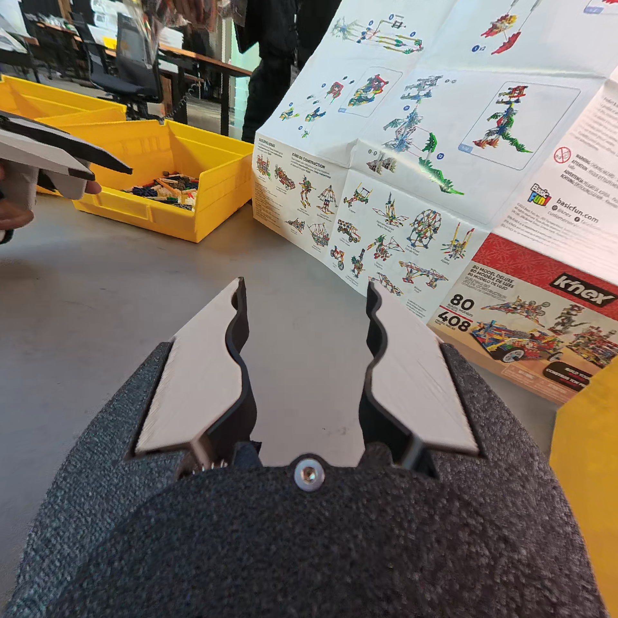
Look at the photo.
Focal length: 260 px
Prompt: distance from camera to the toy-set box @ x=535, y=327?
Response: 27.3 cm.

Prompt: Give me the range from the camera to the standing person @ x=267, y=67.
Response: 104.6 cm.

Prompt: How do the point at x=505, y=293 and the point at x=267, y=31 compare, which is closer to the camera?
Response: The point at x=505, y=293.

